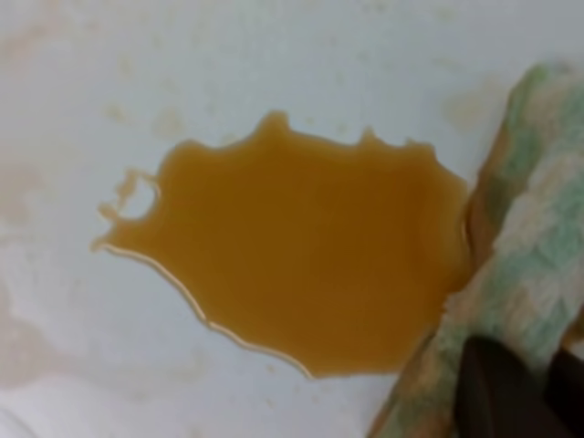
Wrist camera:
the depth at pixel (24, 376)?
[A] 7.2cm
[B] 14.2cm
B
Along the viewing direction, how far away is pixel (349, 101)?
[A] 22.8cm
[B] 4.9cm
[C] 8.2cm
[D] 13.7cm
D
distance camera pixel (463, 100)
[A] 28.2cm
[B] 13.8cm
B
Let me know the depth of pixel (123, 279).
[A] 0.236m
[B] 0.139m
B
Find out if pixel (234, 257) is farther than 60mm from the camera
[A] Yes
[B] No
A
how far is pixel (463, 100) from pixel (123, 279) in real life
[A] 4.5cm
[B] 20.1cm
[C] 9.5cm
C
